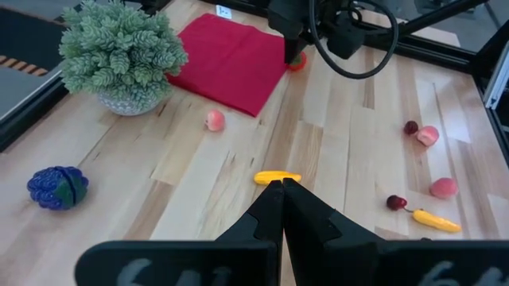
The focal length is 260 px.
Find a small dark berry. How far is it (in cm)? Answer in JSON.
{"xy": [410, 128], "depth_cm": 43.9}
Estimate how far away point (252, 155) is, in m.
0.379
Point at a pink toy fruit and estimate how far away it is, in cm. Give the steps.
Pixel: (444, 187)
Endpoints: (443, 178), (443, 198)
Size in the image = 198 - 178 = 20 px
True size ~ 2.9 cm
Depth = focal length * true size / size in the image = 260 * 2.9 / 20 = 37.7 cm
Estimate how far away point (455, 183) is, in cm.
36.7
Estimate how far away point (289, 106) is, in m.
0.450
